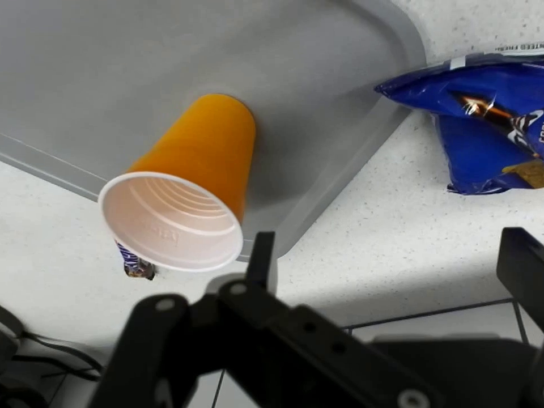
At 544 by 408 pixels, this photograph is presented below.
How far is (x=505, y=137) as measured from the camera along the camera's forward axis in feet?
0.80

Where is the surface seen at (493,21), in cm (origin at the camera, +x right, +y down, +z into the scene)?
(14.4, -11.8, 25.5)

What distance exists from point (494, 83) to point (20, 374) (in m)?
0.90

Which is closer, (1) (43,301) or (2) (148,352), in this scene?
(2) (148,352)

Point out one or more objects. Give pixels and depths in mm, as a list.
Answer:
- orange cup (199, 148): 268 mm
- blue chip bag (499, 130): 224 mm

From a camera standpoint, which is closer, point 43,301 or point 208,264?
point 208,264

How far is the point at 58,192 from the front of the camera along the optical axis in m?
0.47

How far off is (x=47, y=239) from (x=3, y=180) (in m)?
0.10

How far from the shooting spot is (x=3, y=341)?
2.244 ft

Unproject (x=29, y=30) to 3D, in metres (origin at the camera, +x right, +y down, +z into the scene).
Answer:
(-0.182, -0.131, 0.329)

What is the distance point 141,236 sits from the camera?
0.30 m

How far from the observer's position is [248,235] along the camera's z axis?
0.45 meters

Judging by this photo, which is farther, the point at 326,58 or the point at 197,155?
the point at 326,58

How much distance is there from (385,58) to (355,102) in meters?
0.04

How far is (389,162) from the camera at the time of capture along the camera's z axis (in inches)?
13.71

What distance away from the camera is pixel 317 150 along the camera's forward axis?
35.2 cm

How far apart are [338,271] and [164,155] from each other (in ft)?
0.90

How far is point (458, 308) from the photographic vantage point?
473 millimetres
